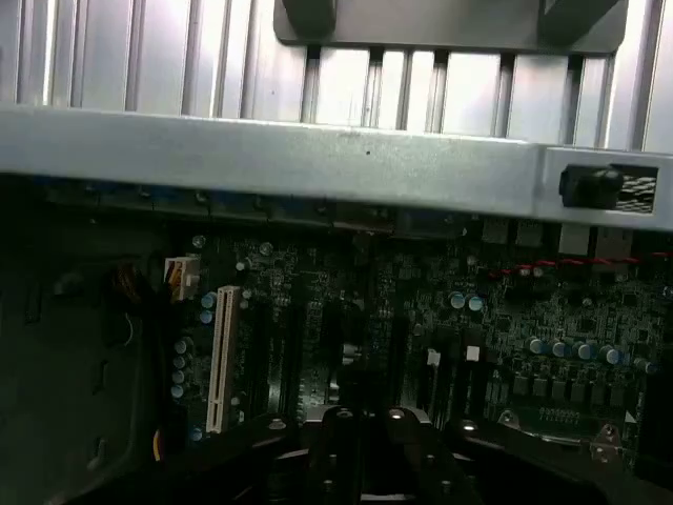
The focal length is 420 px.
What's the depth to the surface at (146, 18)? Roughly is fine. Answer in a sentence.
The camera depth at the surface at (146, 18) is 0.27 m.
Distance of the surface at (474, 76) from camera < 0.5 m?
Yes.
How far does the camera sit from the surface at (536, 424)? Roughly is fine. Answer in a sentence.
Looking through the camera, the surface at (536, 424) is about 0.24 m away.
How far away from the viewer does the surface at (77, 343) sit? Roughly is fine. Answer in a sentence.
The surface at (77, 343) has a depth from the camera of 0.18 m.
What's the depth of the surface at (503, 109) in this frame? Roughly is fine. Answer in a sentence.
Relative to the camera, the surface at (503, 109) sits at a depth of 0.25 m.
I want to know how far the surface at (491, 21) is from the camera. Roughly is fine. Answer in a sentence.
From where the picture was taken, the surface at (491, 21) is about 0.25 m away.
Tell me the distance from the viewpoint to the surface at (123, 362). Roughly is fine. Answer in a sentence.
The camera is separated from the surface at (123, 362) by 0.22 m.
